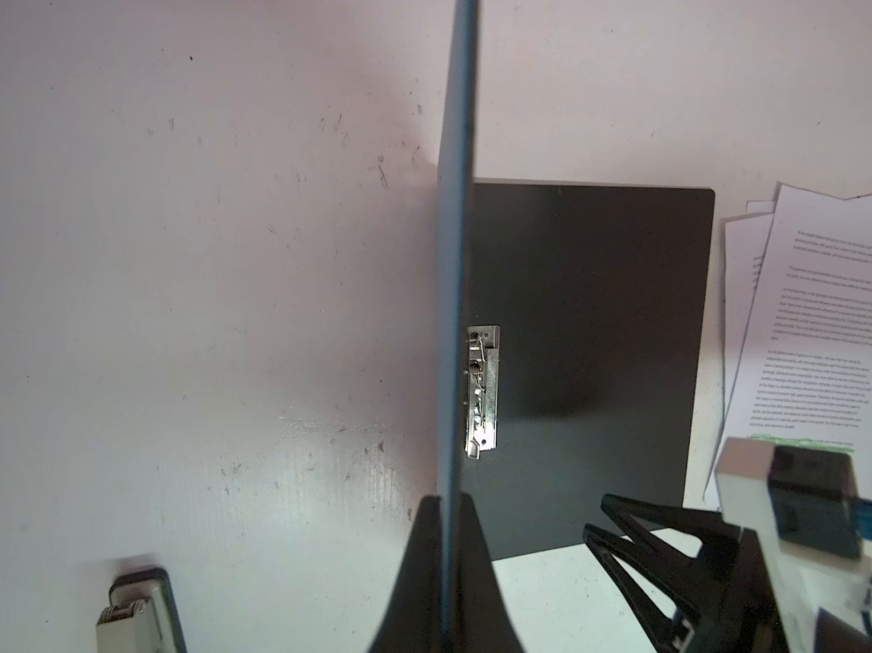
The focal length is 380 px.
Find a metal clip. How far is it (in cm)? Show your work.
Pixel: (484, 335)
Edge pixels: (481, 450), (484, 326)
Apparent size = √((484 − 481)² + (450 − 326)²) = 124 px
Actual size ≈ 10.1 cm
Distance = focal length × actual size ÷ apparent size = 380 × 10.1 ÷ 124 = 31.0 cm
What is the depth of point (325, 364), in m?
0.291
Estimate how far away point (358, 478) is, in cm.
31.0
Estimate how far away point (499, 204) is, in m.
0.298
